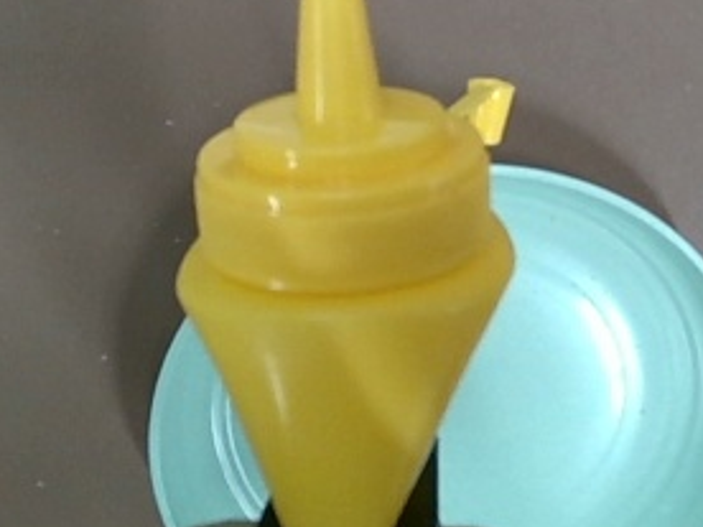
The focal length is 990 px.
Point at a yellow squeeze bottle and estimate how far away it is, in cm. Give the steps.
Location: (345, 268)
Opposite edges: (182, 272), (468, 356)
Size in the image = sqrt((468 - 182)^2 + (356 - 272)^2) = 298 px
True size ≈ 3.8 cm
Distance = focal length * true size / size in the image = 990 * 3.8 / 298 = 12.6 cm
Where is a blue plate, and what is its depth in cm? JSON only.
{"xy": [607, 413], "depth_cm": 34.3}
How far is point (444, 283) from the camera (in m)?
0.121
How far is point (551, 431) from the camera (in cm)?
34.4
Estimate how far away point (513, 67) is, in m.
0.305
